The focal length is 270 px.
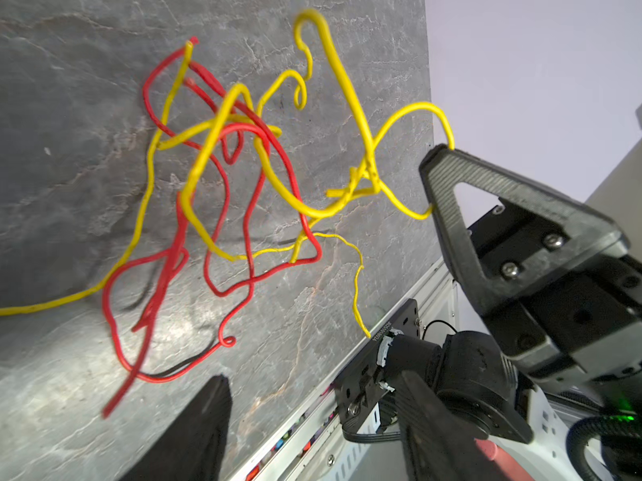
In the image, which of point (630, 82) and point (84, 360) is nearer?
point (84, 360)

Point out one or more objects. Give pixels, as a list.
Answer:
- red strand (161, 287)

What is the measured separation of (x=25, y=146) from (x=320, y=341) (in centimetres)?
24.1

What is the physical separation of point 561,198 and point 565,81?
0.428 m

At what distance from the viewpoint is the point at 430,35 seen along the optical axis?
0.463 metres

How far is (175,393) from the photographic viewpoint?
16.4 centimetres

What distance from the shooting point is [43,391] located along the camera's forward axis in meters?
0.120

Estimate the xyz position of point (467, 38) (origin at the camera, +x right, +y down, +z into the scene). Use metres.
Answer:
(0.235, -0.306, 0.446)

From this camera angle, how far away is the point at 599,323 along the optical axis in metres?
0.116

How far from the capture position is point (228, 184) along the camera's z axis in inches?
7.33

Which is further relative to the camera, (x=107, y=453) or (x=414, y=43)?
(x=414, y=43)

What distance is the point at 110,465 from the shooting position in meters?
0.140

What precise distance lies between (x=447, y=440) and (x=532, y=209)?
103mm

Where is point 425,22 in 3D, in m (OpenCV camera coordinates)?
(0.165, -0.327, 0.439)

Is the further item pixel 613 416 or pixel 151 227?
pixel 613 416

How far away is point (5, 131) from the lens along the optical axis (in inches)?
4.24

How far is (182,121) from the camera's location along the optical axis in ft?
0.530

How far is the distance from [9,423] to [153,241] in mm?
92
